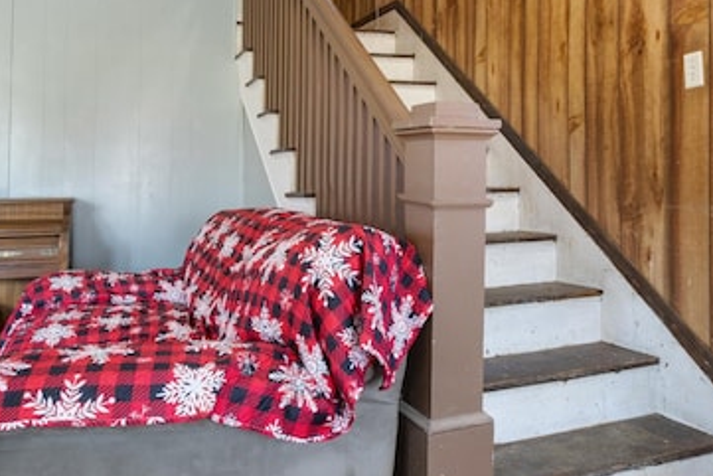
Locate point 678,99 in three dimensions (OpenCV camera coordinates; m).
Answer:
(1.05, -0.45, 2.02)

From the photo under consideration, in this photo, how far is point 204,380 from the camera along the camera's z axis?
1.26 meters

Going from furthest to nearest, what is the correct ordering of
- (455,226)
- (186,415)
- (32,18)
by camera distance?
(32,18), (455,226), (186,415)

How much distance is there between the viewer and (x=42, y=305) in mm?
2225

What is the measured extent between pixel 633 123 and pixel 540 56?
584mm

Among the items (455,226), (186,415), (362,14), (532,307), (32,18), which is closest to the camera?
(186,415)

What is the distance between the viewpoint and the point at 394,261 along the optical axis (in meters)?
1.43

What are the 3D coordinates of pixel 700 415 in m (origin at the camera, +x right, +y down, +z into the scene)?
(1.07, 0.55, 2.00)

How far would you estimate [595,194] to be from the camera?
2372mm

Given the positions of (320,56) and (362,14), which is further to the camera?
(362,14)

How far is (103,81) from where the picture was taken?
11.3ft

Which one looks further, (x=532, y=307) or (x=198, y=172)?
(x=198, y=172)

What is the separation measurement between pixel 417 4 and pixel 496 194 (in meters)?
1.42

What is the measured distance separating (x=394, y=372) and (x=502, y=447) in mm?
658

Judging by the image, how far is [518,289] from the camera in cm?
236

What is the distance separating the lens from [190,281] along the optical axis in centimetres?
232

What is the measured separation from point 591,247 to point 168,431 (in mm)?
1704

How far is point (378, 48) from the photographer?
367 cm

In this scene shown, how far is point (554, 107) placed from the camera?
2.55m

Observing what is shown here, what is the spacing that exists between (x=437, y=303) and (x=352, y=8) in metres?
3.33

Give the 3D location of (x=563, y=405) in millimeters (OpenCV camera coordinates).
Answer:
(645, 516, 1997)

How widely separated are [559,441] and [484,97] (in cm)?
165

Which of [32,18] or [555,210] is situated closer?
[555,210]
